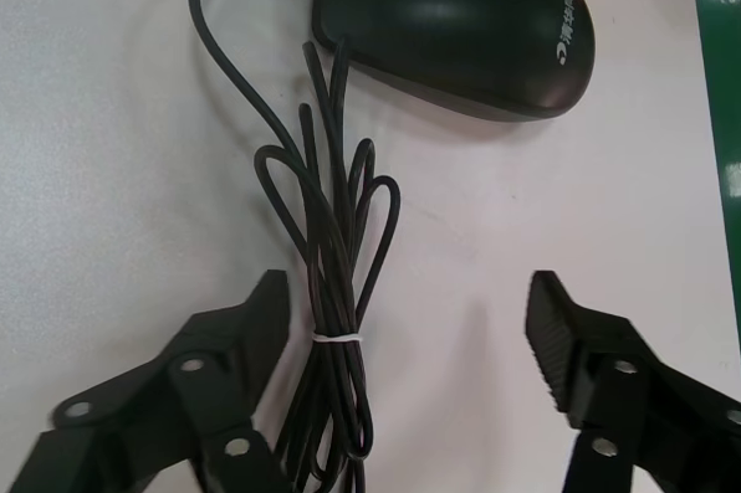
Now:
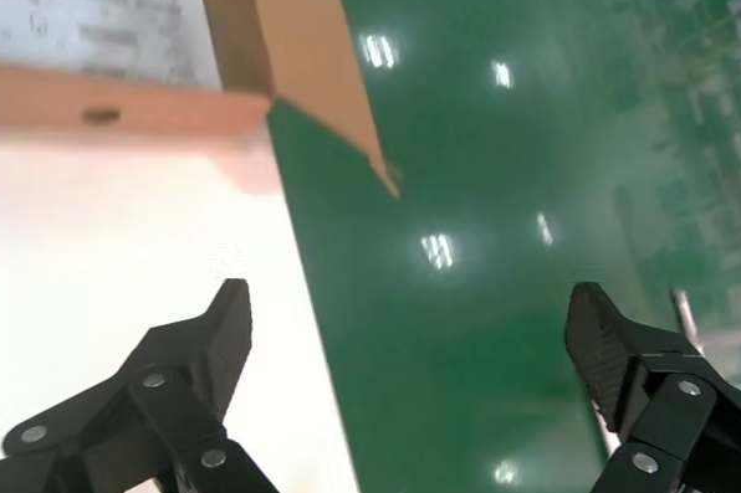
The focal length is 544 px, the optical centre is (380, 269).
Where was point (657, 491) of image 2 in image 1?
on the gripper
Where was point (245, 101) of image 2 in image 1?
out of view
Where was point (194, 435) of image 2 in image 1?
on the gripper
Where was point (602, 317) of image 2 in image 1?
on the gripper
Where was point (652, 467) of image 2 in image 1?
on the gripper
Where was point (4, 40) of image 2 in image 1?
out of view
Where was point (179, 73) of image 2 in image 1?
out of view
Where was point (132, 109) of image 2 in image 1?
out of view
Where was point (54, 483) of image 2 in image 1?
on the gripper
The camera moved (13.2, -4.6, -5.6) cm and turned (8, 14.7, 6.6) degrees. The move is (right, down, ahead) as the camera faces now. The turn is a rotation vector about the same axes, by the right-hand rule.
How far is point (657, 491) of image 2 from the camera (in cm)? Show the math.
Same point in image 1: it moves with the camera, so can't triangulate
Estimated depth ≈ 7.8 cm
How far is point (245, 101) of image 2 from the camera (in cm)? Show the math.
Same point in image 1: out of view, so can't triangulate
Estimated depth ≈ 29.8 cm
